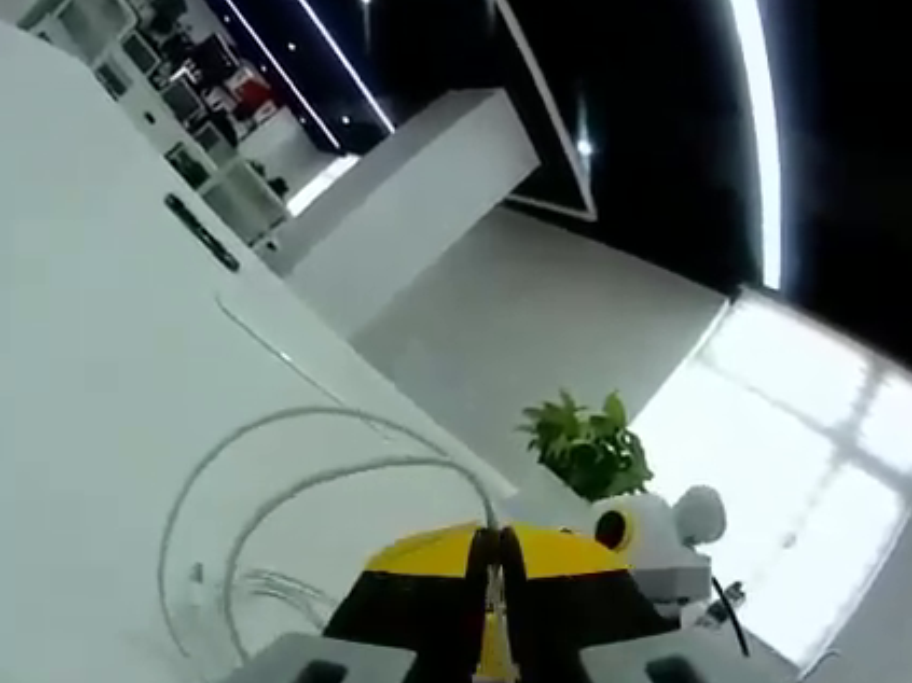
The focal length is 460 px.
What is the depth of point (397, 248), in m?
2.814
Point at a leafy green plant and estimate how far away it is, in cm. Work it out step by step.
Position in the image: (585, 444)
Edge pixels: (546, 467), (625, 427)
Span in pixels = √((625 - 546)² + (467 - 427)²) = 89 px
Actual span ≈ 19.7 cm
Distance = focal length · actual span / span in pixels = 460 · 19.7 / 89 = 101.8 cm
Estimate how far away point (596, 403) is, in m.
2.479
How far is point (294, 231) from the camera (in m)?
2.769
